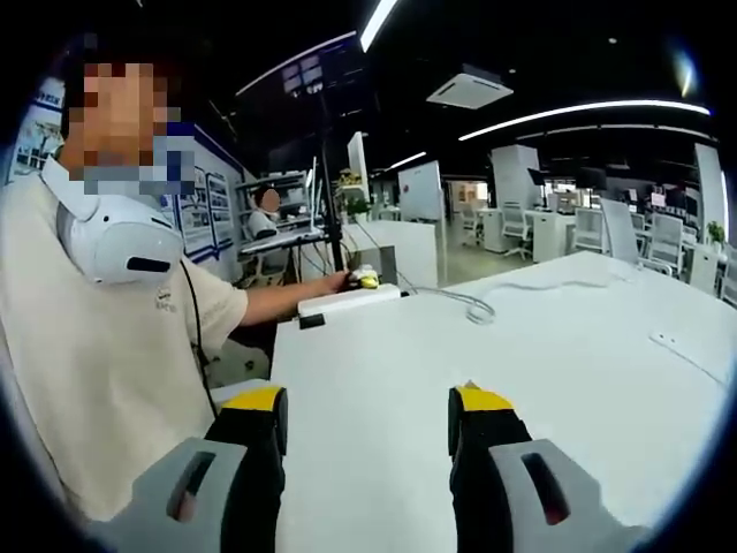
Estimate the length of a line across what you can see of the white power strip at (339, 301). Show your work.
True size ≈ 22.2 cm
Edge pixels: (299, 310), (398, 289)
Apparent size = sqrt((398 - 299)^2 + (310 - 289)^2) = 101 px
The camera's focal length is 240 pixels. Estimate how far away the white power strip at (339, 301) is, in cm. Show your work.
Distance = focal length * true size / apparent size = 240 * 22.2 / 101 = 52.8 cm
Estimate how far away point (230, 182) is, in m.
3.739
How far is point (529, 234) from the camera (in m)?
3.079
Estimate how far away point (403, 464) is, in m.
0.160
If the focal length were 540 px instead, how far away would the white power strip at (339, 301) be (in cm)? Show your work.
Distance = focal length * true size / apparent size = 540 * 22.2 / 101 = 118.7 cm
